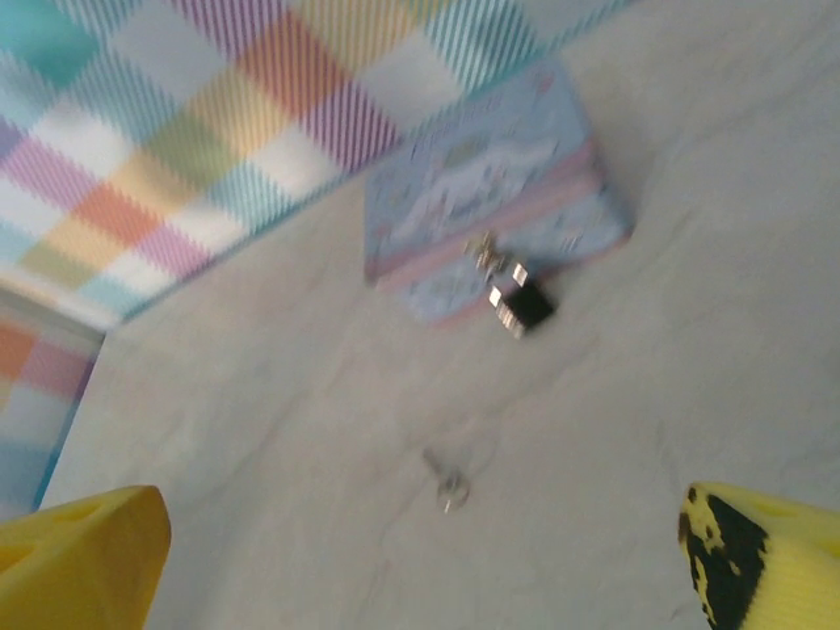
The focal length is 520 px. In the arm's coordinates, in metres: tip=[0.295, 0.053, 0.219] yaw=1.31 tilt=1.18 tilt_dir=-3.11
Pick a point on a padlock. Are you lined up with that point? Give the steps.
Padlock: pixel (521, 306)
Going straight down, the gripper lands at: (686, 618)
Gap right in the picture ≈ -0.045 m
Gap up in the picture ≈ 0.181 m
Picture right, in the arm's axes = (cos(yaw), sin(yaw)) = (cos(1.31), sin(1.31)) = (0.258, 0.966)
Picture up, in the arm's axes = (-sin(yaw), cos(yaw)) = (-0.966, 0.258)
Move = gap right * picture right + gap up * picture up = -0.045 * (0.258, 0.966) + 0.181 * (-0.966, 0.258) = (-0.186, 0.003) m
Goal = tip + move = (0.295, 0.053) + (-0.186, 0.003) = (0.109, 0.056) m
Distance to move = sqrt((-0.186)^2 + 0.003^2) = 0.186 m
Lined up (within 0.02 m)? 0.186 >= 0.02, so no
